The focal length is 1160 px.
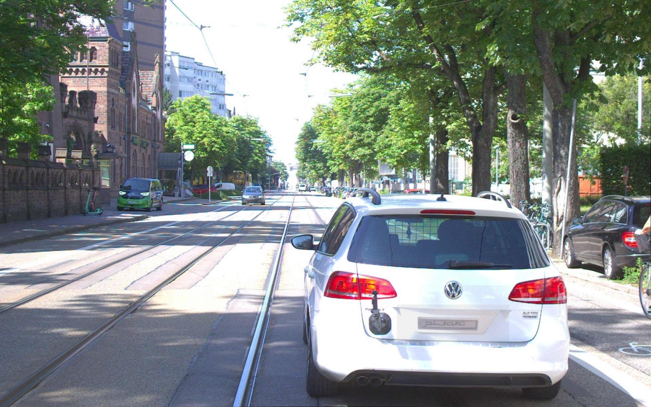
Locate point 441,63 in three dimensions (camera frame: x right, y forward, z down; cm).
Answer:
(482, 4746, -550)

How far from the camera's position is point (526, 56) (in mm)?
25741

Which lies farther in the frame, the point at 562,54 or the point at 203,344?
the point at 562,54

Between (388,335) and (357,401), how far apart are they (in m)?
0.48

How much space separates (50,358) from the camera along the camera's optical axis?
9746 mm

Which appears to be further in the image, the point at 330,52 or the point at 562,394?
the point at 330,52

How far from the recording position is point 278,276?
1875 cm

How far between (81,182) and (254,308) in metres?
39.0

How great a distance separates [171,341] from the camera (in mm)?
10921

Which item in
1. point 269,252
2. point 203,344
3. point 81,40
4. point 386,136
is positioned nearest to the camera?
point 203,344

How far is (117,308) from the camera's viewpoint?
536 inches

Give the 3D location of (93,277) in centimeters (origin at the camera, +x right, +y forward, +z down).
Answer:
(-355, 1792, 120)

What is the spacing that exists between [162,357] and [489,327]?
3.97 meters

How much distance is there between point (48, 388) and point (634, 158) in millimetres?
34294

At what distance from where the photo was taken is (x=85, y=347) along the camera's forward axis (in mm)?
10678

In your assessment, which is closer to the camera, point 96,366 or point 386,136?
point 96,366

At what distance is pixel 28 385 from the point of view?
344 inches

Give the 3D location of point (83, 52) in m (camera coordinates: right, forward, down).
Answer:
(-7.61, 36.81, -4.64)

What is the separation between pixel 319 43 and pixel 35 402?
3764 cm

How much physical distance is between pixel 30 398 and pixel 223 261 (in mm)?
13676

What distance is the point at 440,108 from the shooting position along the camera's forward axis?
51.6m

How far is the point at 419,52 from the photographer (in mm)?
47445

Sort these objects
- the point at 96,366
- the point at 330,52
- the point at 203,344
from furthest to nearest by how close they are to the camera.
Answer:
the point at 330,52, the point at 203,344, the point at 96,366
